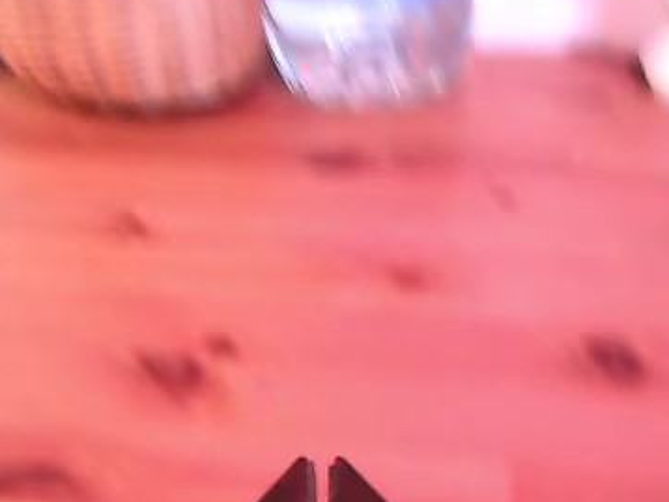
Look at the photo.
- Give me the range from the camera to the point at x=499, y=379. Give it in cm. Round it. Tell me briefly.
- 37 centimeters from the camera.
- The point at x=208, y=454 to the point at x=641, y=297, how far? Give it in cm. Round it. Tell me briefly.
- Roughly 23 centimeters in a straight line.
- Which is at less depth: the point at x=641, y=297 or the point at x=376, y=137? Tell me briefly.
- The point at x=641, y=297 is nearer the lens.
